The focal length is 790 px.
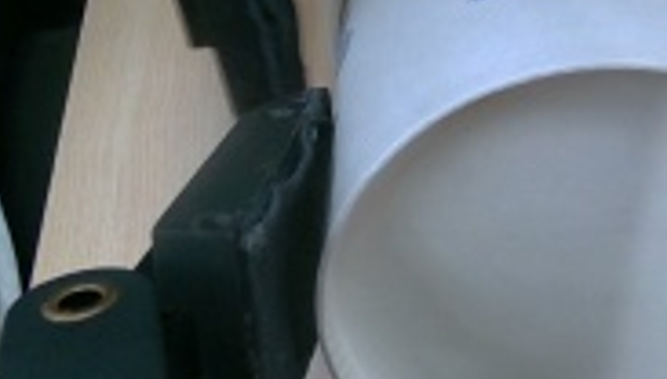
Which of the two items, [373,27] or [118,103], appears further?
[118,103]

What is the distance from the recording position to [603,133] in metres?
0.066

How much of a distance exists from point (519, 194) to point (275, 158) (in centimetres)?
2.5

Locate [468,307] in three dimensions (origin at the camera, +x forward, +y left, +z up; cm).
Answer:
(7.6, -1.3, -1.1)

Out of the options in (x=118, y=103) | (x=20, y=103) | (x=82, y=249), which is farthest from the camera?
(x=20, y=103)

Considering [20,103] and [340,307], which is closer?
[340,307]

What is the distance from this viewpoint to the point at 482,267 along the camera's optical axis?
0.243ft

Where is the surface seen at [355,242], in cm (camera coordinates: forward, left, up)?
(7.5, -0.2, -0.5)

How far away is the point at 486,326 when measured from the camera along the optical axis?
0.077m

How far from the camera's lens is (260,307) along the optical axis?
75 mm

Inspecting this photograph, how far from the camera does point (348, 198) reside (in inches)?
2.82

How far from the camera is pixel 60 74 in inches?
13.84

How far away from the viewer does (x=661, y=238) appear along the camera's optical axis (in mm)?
70

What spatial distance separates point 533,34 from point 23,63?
324 millimetres

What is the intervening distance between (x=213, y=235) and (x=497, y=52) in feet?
0.095

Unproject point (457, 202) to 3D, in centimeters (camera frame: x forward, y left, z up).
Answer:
(7.1, -1.1, -0.1)

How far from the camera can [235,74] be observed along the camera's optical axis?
0.120 metres

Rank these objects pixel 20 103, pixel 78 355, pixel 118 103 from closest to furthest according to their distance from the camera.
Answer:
pixel 78 355 → pixel 118 103 → pixel 20 103

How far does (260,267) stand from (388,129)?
0.017 m

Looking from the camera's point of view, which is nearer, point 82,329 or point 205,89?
point 82,329

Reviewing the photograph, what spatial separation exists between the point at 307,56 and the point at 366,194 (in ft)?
0.562

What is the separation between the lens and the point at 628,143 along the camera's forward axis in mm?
66

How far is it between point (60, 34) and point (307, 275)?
31.2 centimetres
